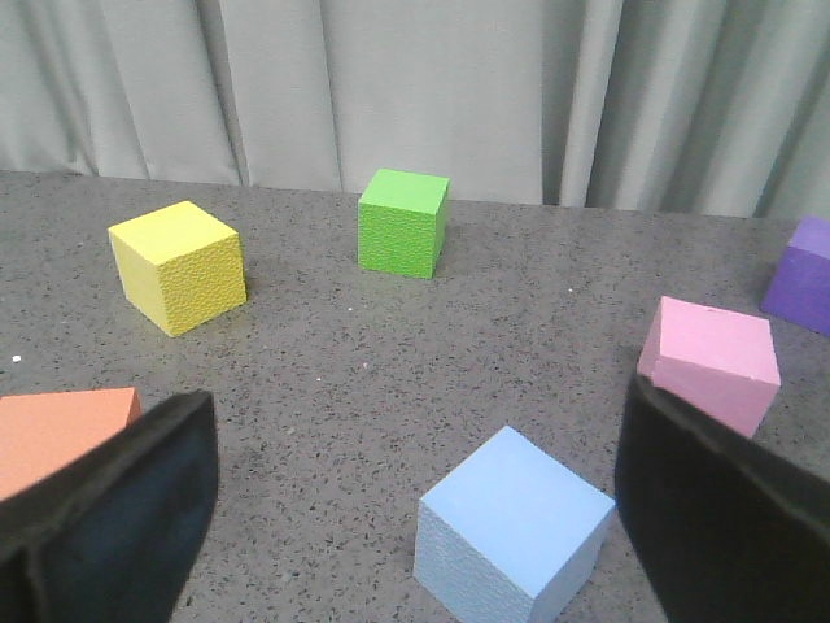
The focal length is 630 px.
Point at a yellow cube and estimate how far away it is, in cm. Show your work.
Position in the image: (179, 266)
Edges: (124, 288), (241, 246)
Span in the image = sqrt((241 - 124)^2 + (288 - 246)^2) = 124 px
True span: about 8.8 cm
Distance from the camera = focal length * true span / span in the image = 630 * 8.8 / 124 = 44.7 cm
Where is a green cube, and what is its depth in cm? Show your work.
Position in the image: (403, 221)
Edges: (394, 273), (407, 172)
Span in the image = sqrt((407 - 394)^2 + (273 - 172)^2) = 102 px
True span: about 8.3 cm
Distance from the camera = focal length * true span / span in the image = 630 * 8.3 / 102 = 51.3 cm
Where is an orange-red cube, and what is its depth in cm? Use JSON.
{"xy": [60, 435], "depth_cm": 28.4}
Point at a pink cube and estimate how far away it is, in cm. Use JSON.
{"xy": [715, 364], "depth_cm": 35.0}
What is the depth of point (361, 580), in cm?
30.1
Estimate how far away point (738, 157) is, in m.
0.595
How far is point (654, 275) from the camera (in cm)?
52.6
